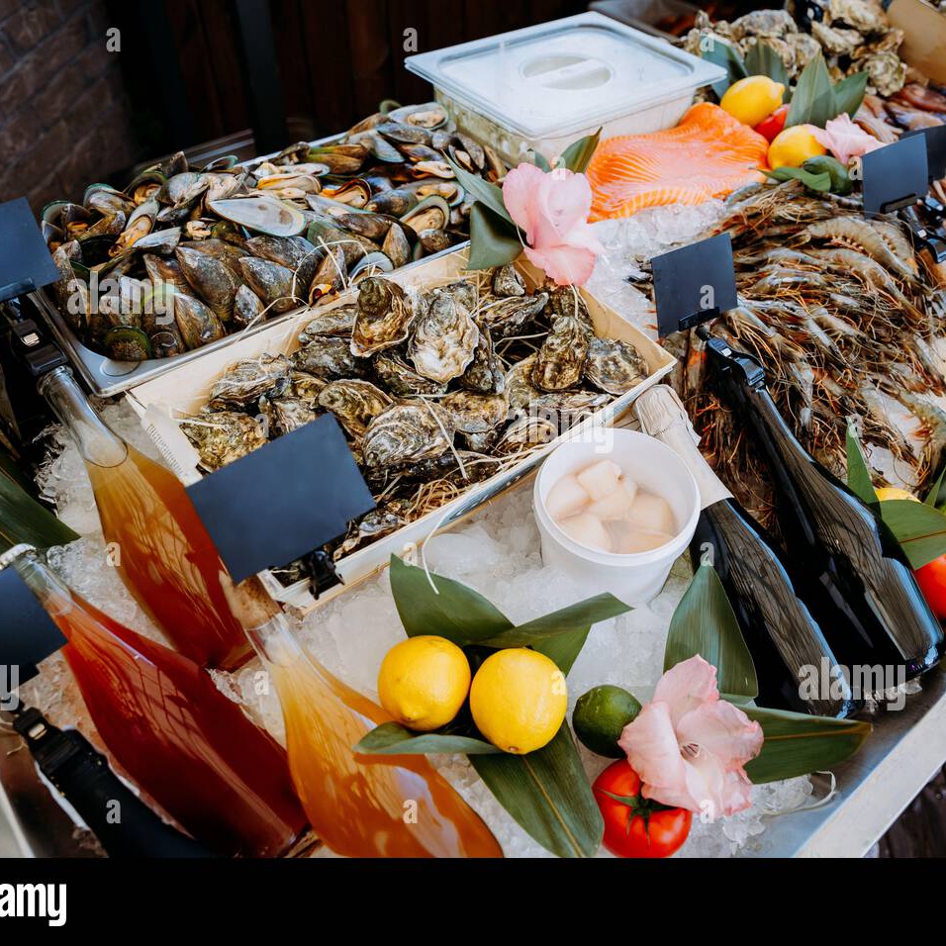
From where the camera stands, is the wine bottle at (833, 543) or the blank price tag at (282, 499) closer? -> the blank price tag
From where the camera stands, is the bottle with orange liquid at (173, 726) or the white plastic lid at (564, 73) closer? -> the bottle with orange liquid
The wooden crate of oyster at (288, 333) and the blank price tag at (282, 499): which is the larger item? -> the wooden crate of oyster
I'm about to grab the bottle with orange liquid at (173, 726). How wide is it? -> 82 mm
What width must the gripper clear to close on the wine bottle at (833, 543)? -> 77 mm
